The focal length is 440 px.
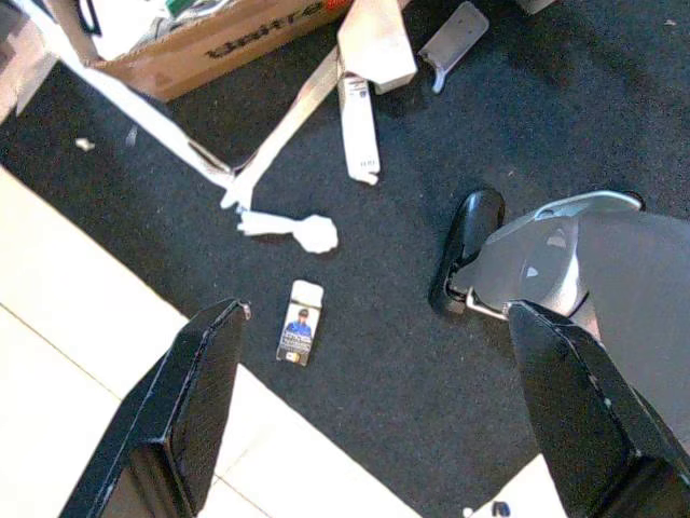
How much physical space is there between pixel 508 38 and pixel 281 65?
1.035 feet

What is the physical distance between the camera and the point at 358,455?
0.693 meters

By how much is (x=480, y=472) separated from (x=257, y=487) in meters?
0.367

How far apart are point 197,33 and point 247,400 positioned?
0.519m

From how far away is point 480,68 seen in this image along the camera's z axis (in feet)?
1.981

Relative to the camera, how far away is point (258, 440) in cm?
69.3

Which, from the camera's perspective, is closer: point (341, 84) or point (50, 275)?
point (341, 84)

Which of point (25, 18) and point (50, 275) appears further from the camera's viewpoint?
point (50, 275)

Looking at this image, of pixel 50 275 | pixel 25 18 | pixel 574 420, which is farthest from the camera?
pixel 50 275

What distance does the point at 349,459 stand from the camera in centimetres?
69.4

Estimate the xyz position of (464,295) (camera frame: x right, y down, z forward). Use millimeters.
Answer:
(154, 58, 588)

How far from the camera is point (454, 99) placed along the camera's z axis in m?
0.610

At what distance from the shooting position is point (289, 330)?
2.097ft

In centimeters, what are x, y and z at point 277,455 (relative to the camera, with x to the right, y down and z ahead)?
(-12.0, 33.1, 69.6)

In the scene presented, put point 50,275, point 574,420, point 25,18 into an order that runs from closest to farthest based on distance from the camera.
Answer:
point 574,420, point 25,18, point 50,275

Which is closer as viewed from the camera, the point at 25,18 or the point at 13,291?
the point at 25,18

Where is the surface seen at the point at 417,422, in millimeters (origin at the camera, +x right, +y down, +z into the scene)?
(106, 270, 683)

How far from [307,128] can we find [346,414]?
441 millimetres

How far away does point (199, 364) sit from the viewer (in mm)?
80

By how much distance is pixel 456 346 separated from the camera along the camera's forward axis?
2.180 ft

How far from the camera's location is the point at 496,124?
61.7 centimetres

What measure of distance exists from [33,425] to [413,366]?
63.0cm

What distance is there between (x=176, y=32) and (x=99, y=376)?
54.4cm
